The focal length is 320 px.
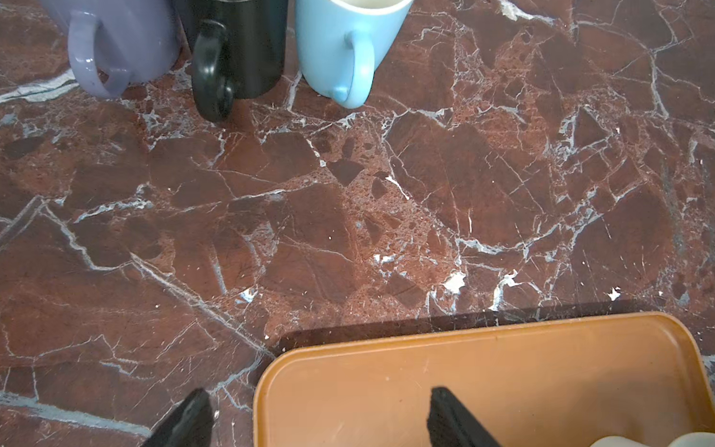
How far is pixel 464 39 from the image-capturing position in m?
0.351

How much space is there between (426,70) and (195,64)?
0.733 ft

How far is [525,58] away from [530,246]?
192 mm

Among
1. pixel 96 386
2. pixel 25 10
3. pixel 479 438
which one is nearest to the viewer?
pixel 479 438

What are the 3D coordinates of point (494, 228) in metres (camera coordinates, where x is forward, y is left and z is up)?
(0.309, -0.122, -0.004)

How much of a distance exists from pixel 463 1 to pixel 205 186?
0.329m

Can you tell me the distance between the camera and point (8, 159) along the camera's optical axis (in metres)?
0.214

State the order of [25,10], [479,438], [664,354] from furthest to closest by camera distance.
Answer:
1. [664,354]
2. [25,10]
3. [479,438]

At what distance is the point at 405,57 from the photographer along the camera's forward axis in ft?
1.073

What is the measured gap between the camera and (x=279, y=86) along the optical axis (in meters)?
0.286

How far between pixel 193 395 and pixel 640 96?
0.504 meters

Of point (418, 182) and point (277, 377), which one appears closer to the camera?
point (277, 377)

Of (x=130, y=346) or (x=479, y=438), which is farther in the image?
(x=130, y=346)

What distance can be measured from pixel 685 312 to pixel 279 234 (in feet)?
1.267

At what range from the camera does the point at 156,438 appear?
6.8 cm

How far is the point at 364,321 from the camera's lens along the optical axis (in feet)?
0.850

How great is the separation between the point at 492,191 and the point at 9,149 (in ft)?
1.325

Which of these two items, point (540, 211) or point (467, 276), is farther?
point (540, 211)

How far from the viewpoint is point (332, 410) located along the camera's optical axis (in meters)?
0.235

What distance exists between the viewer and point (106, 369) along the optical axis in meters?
0.204

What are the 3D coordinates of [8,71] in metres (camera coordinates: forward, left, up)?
(0.227, 0.280, 0.114)

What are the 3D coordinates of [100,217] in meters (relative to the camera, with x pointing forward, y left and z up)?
(0.223, 0.196, 0.004)

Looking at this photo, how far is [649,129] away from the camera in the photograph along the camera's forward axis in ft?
1.268
